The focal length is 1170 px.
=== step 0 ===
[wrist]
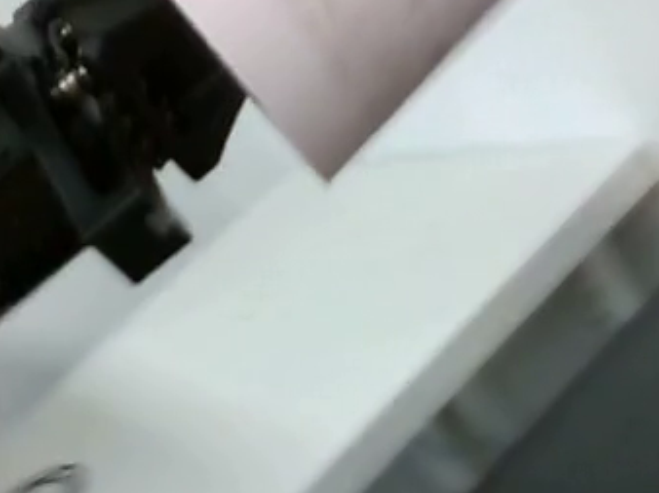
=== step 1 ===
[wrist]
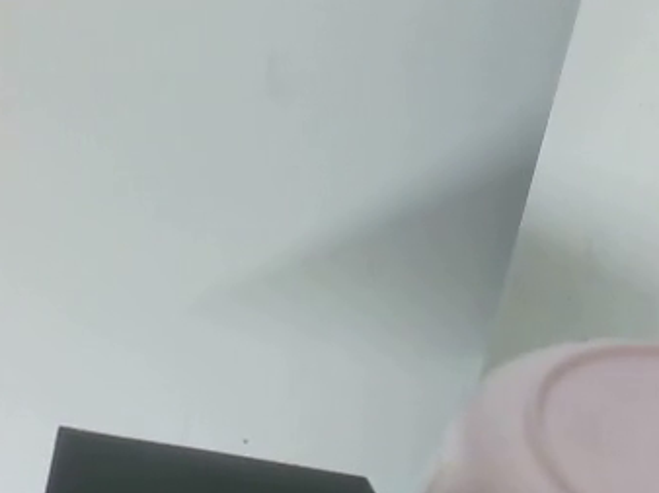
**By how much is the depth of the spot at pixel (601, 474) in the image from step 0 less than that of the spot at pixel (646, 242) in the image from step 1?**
27.2 cm

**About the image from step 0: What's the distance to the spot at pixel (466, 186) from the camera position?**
101.8 cm

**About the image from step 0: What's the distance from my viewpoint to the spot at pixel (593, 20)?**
82.6 cm

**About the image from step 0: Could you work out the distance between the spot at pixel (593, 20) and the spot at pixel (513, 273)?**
18.0 cm

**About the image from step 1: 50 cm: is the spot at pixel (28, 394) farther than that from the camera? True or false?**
True

